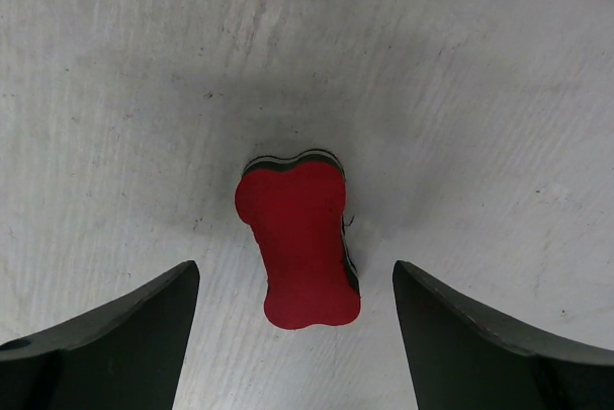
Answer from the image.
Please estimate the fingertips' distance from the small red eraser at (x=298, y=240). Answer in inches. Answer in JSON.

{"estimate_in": 0.7}

